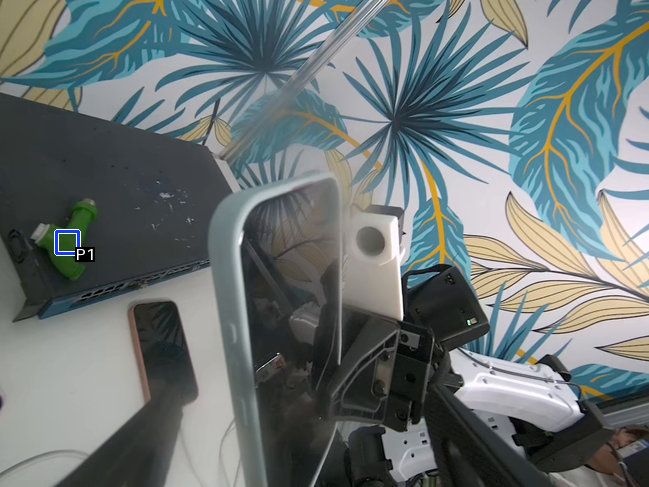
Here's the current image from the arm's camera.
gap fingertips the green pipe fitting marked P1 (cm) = 35.2
